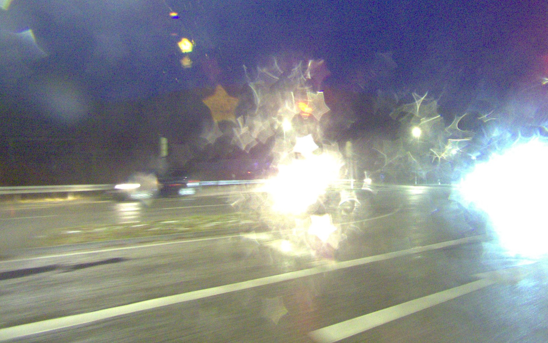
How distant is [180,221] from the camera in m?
7.69

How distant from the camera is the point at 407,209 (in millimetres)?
10637

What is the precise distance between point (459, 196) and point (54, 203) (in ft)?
63.0

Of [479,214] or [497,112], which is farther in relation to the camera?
[497,112]

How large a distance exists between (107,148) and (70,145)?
7.46 ft

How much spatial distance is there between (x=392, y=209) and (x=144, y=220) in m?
7.99

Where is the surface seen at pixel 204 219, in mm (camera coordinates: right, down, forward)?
(-1749, 1172, 7691)

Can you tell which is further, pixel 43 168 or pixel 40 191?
pixel 43 168

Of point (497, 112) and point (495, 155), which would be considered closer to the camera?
point (497, 112)

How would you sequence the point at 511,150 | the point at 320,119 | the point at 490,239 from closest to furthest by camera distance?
the point at 490,239 < the point at 320,119 < the point at 511,150

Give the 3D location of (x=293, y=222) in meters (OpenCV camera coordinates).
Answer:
(0.54, 1.31, 8.09)

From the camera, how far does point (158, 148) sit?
19.4m

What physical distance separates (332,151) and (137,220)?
17.5 metres

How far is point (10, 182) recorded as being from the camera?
53.9 ft

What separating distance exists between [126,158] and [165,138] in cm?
739

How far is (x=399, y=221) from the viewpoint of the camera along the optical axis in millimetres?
8432

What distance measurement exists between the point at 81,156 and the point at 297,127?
1639 cm

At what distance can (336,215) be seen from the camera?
883cm

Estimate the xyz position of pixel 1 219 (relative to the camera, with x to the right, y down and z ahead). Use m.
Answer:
(-7.72, 1.30, 8.74)

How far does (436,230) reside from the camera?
726cm

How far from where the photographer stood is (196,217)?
794 centimetres

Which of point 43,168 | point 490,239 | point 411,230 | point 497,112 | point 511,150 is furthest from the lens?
point 511,150

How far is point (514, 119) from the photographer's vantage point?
2340cm
